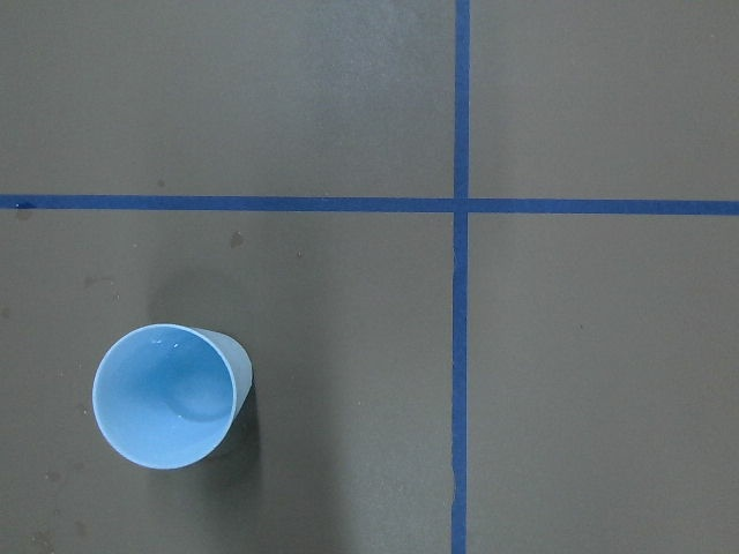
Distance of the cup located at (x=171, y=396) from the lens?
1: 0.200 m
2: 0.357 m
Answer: 2
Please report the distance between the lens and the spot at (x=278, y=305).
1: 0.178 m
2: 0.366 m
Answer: 2
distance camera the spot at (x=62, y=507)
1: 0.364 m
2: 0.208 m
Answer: 1
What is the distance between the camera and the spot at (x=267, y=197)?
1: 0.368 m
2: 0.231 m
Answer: 1
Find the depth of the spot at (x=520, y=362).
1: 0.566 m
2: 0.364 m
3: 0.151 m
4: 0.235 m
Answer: 2
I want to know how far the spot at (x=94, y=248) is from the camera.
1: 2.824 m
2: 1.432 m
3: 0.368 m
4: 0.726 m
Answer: 3
